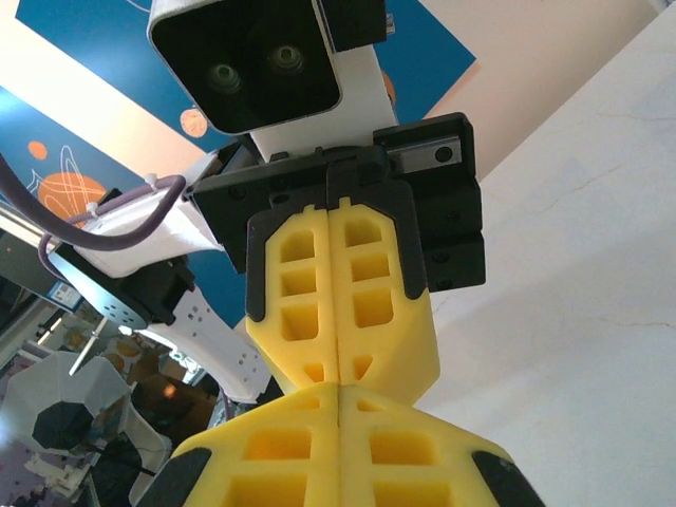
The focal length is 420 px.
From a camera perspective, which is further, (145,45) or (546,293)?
(145,45)

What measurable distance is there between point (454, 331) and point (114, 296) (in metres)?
0.393

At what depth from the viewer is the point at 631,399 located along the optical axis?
12.34 inches

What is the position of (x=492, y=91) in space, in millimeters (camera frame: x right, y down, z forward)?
(257, -266, 677)

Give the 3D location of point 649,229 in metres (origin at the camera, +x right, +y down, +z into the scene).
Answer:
(0.291, -0.022, 0.382)

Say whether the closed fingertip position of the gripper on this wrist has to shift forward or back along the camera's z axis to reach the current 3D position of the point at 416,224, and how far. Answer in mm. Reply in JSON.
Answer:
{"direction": "forward", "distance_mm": 22}

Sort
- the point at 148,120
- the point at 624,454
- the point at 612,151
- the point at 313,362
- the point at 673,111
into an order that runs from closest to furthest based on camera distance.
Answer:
the point at 313,362, the point at 624,454, the point at 673,111, the point at 612,151, the point at 148,120

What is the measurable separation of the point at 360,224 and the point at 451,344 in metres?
0.438

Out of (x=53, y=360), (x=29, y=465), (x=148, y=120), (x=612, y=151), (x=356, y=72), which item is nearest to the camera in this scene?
(x=356, y=72)

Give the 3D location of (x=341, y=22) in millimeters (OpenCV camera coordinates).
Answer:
(2, -61, 108)

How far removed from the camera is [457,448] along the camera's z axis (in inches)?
2.51

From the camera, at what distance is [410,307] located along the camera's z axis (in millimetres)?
104

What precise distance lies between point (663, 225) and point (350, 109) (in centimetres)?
37.2

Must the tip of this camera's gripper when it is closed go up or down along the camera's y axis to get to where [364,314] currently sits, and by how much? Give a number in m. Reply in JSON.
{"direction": "up", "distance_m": 0.017}

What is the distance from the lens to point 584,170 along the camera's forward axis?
1.639ft

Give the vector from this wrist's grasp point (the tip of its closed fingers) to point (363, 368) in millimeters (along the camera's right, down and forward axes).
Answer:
(6, -6, 8)

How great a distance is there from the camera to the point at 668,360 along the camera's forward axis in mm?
308

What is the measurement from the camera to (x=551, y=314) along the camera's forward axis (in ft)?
1.375

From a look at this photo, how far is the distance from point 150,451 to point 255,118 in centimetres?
322.8

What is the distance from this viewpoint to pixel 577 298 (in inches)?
15.94

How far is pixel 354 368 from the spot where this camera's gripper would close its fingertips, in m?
0.009

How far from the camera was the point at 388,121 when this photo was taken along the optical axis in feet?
0.495

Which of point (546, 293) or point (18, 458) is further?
point (18, 458)

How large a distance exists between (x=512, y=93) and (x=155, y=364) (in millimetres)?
3257

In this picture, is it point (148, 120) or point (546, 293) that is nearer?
point (546, 293)

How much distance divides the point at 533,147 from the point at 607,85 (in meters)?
0.117

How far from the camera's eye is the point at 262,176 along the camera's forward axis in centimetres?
14.4
